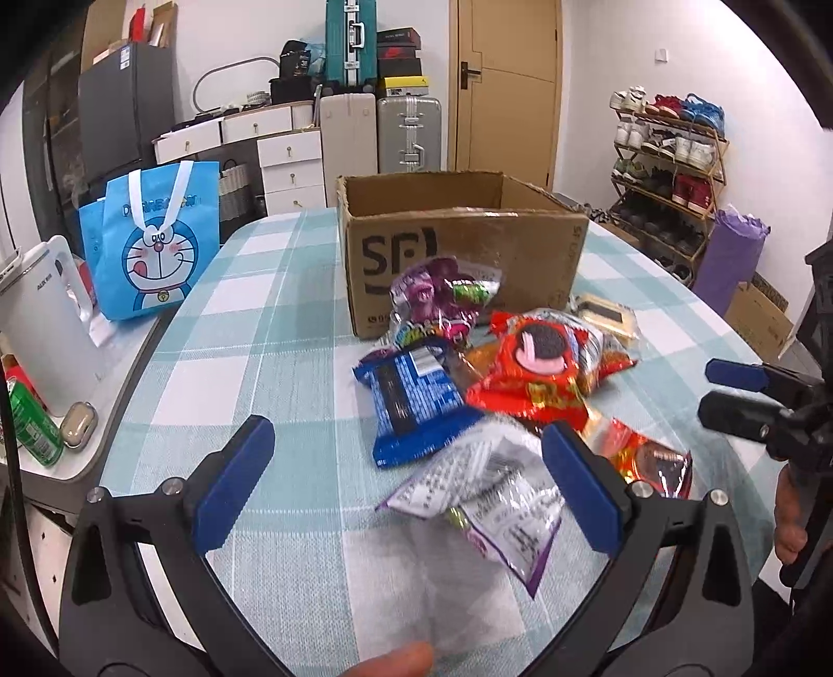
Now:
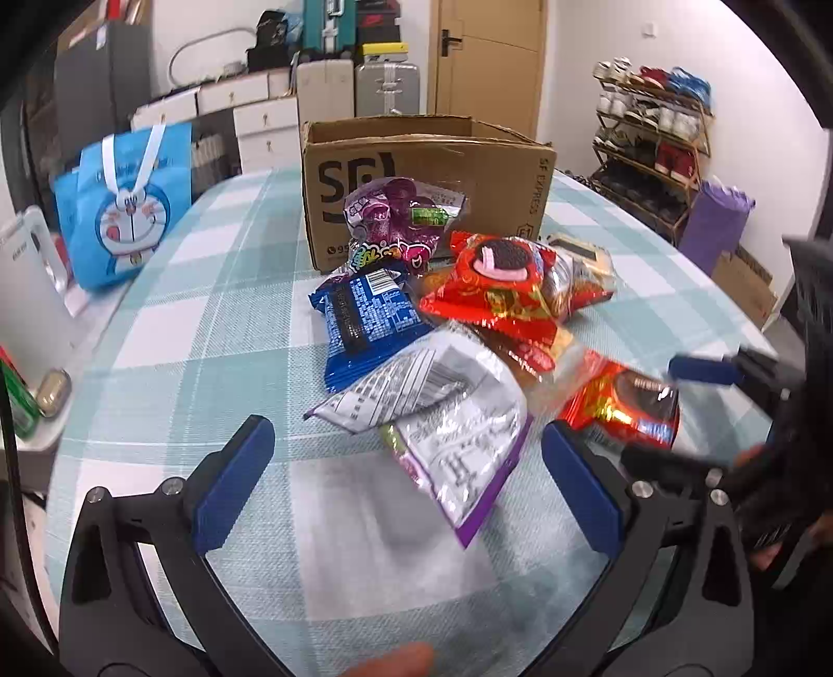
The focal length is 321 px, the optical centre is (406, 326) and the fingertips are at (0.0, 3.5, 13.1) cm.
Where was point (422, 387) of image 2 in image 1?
[482, 474]
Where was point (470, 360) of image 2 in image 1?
[521, 447]
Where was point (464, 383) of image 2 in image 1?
[515, 465]
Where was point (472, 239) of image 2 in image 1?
[512, 322]
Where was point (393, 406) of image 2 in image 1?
[460, 493]
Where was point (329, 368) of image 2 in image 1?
[377, 445]
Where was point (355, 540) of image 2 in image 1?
[410, 600]
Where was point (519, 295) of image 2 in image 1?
[557, 387]
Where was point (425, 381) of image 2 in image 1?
[484, 469]
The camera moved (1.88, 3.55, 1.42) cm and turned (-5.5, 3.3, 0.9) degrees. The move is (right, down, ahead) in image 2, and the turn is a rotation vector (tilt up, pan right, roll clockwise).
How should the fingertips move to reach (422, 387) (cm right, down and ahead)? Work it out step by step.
Same point in image 1: (482, 474)
Lens distortion: too large to triangulate
Depth ≈ 14.0 cm
Right of the camera = (x - centre x) × depth / focal length = (422 - 406) × 14.0 / 321 = 0.7 cm
Down from the camera = (y - centre y) × depth / focal length = (387 - 326) × 14.0 / 321 = 2.7 cm
From the fingertips = (right, down, depth) - fingertips = (0.7, 2.7, 14.0) - (0.0, 3.5, 13.1) = (0.7, -0.8, 0.9) cm
Between the fingers? maybe
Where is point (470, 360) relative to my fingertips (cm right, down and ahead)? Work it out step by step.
Same point in image 1: (521, 447)
Lens distortion: too large to triangulate
Depth ≈ 14.3 cm
Right of the camera = (x - centre x) × depth / focal length = (470 - 406) × 14.3 / 321 = 2.9 cm
Down from the camera = (y - centre y) × depth / focal length = (360 - 326) × 14.3 / 321 = 1.5 cm
From the fingertips = (right, down, depth) - fingertips = (2.9, 1.5, 14.3) - (0.0, 3.5, 13.1) = (2.9, -2.0, 1.2) cm
Between the fingers? no
